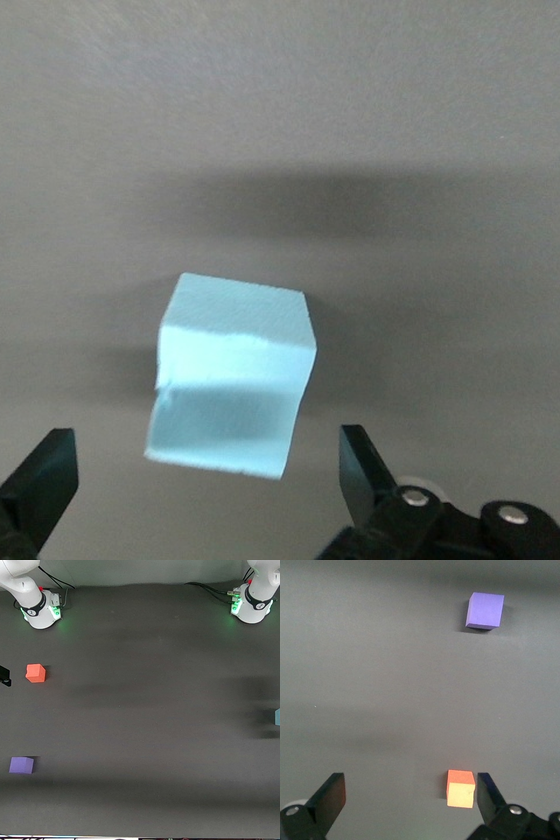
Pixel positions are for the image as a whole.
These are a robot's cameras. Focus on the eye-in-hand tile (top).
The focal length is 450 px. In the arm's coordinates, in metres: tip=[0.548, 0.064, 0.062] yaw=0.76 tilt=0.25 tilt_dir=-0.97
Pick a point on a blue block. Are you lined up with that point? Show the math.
Blue block: at (232, 373)
Going straight down, the gripper lands at: (209, 453)
Error right in the picture ~ 0.009 m
Error up in the picture ~ 0.031 m
Picture right, in the arm's axes = (cos(yaw), sin(yaw)) = (cos(0.76), sin(0.76)) = (0.725, 0.689)
Picture up, in the arm's axes = (-sin(yaw), cos(yaw)) = (-0.689, 0.725)
Move = error right * picture right + error up * picture up = 0.009 * (0.725, 0.689) + 0.031 * (-0.689, 0.725) = (-0.015, 0.029) m
Goal = tip + move = (0.548, 0.064) + (-0.015, 0.029) = (0.533, 0.093) m
Distance to move = sqrt((-0.015)**2 + 0.029**2) = 0.033 m
Lined up (within 0.02 m)? 0.033 >= 0.02, so no
